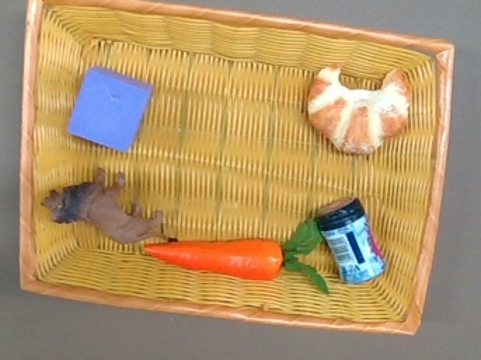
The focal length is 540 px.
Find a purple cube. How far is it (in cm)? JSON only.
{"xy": [111, 104], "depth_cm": 49.6}
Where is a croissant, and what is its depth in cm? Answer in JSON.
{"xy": [356, 118], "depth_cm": 52.0}
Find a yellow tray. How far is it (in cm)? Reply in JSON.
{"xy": [229, 157], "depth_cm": 56.9}
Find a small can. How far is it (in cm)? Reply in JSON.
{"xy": [344, 226], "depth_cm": 53.5}
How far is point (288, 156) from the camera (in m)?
0.57
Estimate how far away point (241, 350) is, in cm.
59.1
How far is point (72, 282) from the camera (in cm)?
52.7
